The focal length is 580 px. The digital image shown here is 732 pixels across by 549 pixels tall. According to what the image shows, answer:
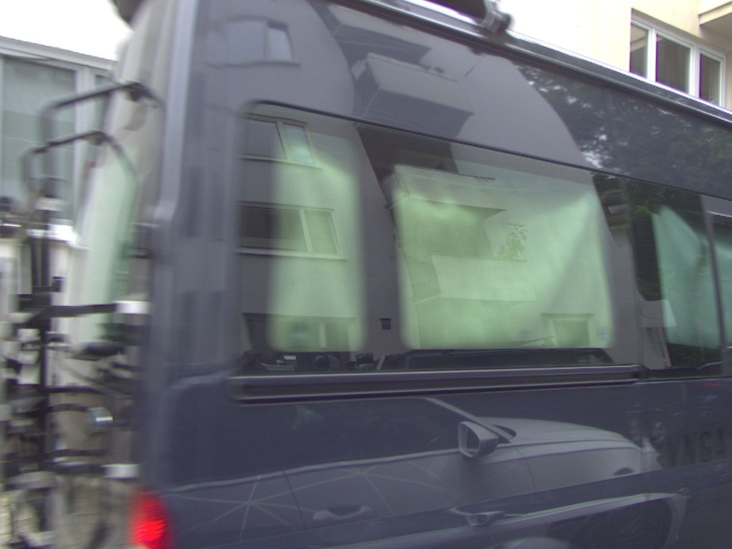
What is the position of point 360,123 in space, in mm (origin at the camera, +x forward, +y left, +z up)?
(1697, 21, 415)

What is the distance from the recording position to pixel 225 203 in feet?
3.96

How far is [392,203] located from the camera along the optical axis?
140 centimetres

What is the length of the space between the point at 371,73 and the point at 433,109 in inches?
8.3

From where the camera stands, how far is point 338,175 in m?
1.44

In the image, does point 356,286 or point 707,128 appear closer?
point 356,286

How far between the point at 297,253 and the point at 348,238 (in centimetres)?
14

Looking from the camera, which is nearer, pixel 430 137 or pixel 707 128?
pixel 430 137

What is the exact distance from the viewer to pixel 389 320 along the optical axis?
147 cm

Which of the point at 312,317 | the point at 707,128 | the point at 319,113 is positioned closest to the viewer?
the point at 312,317

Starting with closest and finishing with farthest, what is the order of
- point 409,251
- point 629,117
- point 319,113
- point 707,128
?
point 319,113, point 409,251, point 629,117, point 707,128

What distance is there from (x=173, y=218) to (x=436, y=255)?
0.82 meters

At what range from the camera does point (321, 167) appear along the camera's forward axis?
1439 mm

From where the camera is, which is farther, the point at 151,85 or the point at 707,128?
the point at 707,128

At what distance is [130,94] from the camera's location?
4.51 ft

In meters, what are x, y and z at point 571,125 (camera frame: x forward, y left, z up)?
(1.89, -0.63, 0.44)

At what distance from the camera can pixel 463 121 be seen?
1614mm

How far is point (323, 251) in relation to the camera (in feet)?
4.65

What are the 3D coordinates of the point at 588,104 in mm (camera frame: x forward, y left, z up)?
(2005, -724, 533)

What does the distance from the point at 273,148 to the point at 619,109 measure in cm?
139

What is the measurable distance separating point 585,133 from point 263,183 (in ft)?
3.71

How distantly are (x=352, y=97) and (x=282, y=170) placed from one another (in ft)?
1.10

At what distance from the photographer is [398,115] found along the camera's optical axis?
1.56 meters
